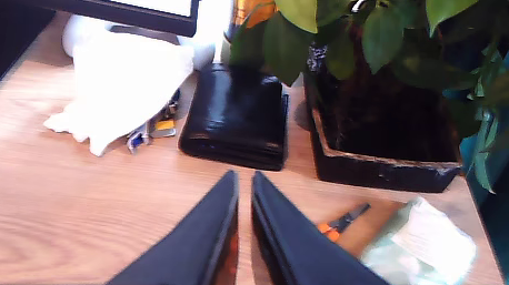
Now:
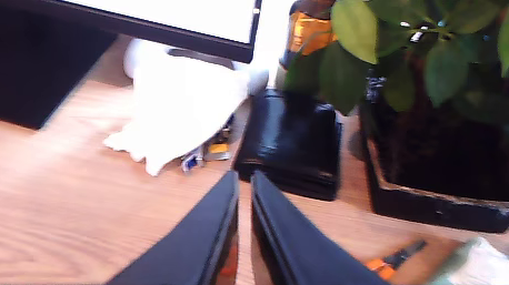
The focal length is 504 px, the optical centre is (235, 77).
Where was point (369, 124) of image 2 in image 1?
[314, 94]
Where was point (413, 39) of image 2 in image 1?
[354, 9]
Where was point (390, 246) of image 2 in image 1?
[336, 211]
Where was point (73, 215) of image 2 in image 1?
[14, 200]
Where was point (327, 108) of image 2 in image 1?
[273, 80]
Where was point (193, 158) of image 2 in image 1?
[139, 135]
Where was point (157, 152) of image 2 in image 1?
[101, 132]
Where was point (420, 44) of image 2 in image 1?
[360, 14]
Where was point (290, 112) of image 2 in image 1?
[237, 86]
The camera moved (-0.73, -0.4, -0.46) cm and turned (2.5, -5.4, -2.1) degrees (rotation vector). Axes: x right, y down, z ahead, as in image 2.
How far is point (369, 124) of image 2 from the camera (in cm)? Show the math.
In image 1: (314, 94)
Lens distortion: small
Without the rotation = (314, 94) rotated by (-2.5, 5.4, 2.1) degrees = (363, 120)
Shift in x = 363 - 369 = -6 px, too small to triangulate
Depth by eye: about 47.0 cm
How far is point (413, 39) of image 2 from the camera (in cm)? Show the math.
In image 1: (354, 9)
Lens distortion: small
Without the rotation = (354, 9) rotated by (-2.5, 5.4, 2.1) degrees = (407, 35)
Shift in x = 407 - 413 = -6 px, too small to triangulate
Depth by eye: about 35.6 cm
